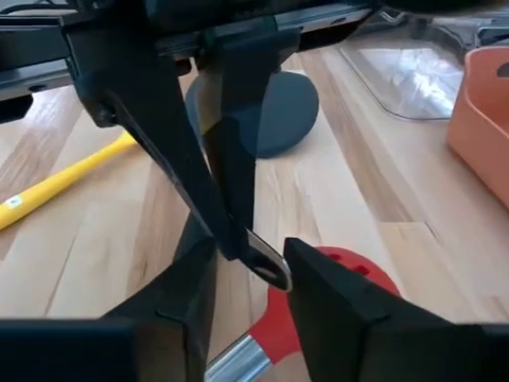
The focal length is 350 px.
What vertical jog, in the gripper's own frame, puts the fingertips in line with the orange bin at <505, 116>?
Up by 0.8 centimeters
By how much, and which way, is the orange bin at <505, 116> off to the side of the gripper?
Right by 26.8 centimeters
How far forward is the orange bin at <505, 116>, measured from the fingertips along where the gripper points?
24.5 centimeters
